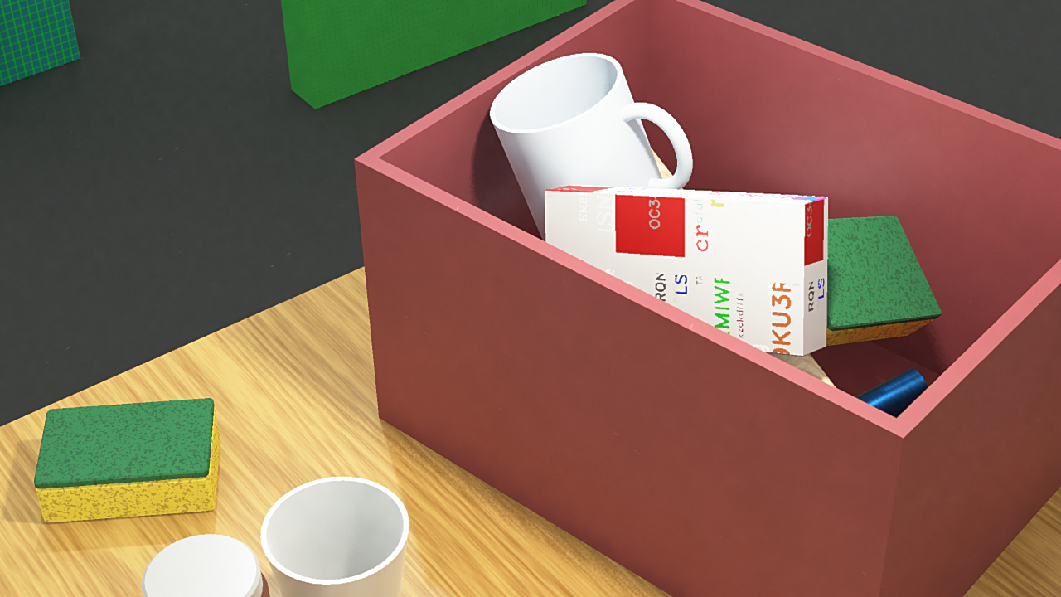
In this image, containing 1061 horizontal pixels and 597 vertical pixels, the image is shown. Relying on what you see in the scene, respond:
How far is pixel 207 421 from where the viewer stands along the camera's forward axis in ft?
3.924

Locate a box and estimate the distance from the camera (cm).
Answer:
(708, 255), 105.6 cm

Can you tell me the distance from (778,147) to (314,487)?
1.400 ft

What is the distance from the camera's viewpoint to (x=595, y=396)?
1.068 m

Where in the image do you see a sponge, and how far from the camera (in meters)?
[128,460], 1.168 meters

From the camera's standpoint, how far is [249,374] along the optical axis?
1.292m

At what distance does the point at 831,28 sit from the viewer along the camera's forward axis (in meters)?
3.263

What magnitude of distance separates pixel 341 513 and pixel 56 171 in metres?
1.997

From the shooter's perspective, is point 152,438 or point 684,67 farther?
point 684,67

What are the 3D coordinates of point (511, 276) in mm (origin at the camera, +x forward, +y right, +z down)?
(1065, -12, -13)

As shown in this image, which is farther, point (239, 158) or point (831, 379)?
point (239, 158)

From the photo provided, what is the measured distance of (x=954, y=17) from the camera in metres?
3.286

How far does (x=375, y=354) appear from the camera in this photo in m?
1.214

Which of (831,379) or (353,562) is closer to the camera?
(353,562)

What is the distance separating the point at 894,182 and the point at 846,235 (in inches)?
4.37

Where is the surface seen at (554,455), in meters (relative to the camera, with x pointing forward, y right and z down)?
(1.129, 0.015, 0.100)

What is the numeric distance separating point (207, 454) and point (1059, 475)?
1.852 ft

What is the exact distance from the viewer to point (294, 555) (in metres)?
1.088

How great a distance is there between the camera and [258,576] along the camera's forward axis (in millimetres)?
947
